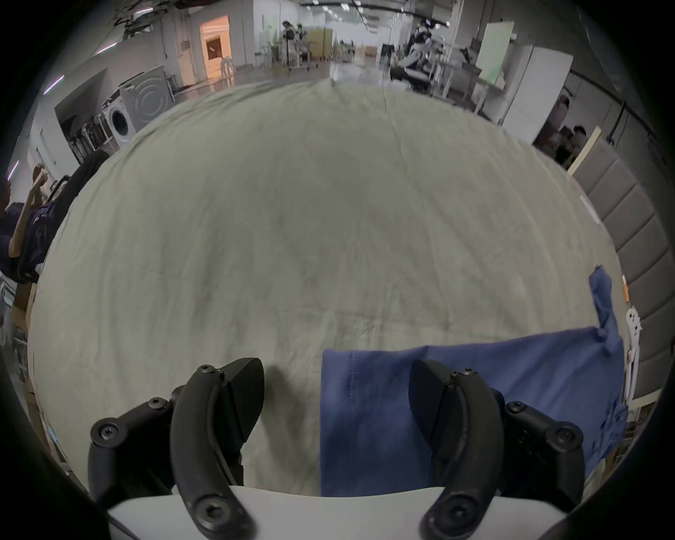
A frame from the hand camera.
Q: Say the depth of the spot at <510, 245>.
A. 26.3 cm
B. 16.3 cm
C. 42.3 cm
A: B.
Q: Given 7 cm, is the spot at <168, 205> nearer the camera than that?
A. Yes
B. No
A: B.
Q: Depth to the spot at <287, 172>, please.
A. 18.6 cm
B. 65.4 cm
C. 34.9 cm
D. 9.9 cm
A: A.
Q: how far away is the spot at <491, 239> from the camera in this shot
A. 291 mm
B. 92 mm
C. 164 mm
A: C.
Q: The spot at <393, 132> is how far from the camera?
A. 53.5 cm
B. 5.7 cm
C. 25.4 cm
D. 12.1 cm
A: C.
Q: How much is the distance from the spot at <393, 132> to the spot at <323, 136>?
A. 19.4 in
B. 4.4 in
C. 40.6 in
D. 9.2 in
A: B.
